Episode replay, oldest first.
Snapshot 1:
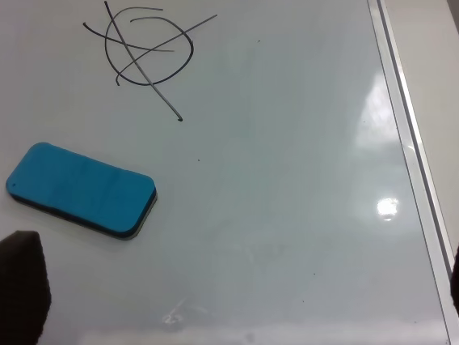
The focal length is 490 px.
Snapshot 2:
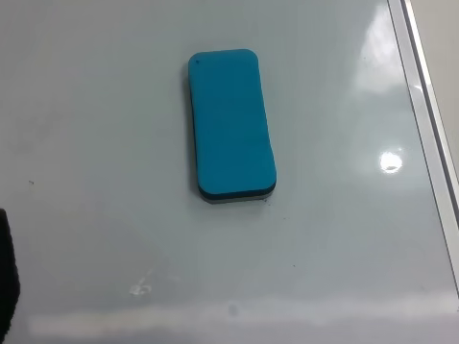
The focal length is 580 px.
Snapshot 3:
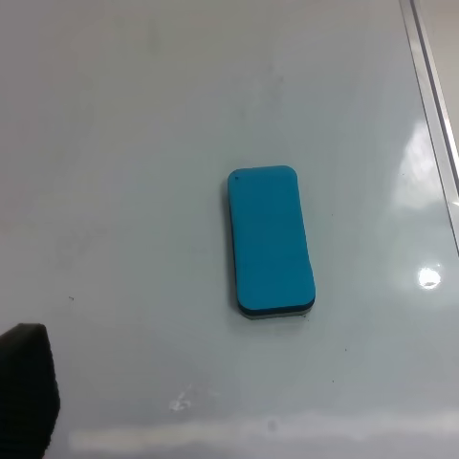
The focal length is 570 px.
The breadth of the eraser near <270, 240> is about 6 centimeters.
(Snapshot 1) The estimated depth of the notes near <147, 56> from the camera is 48 centimeters.
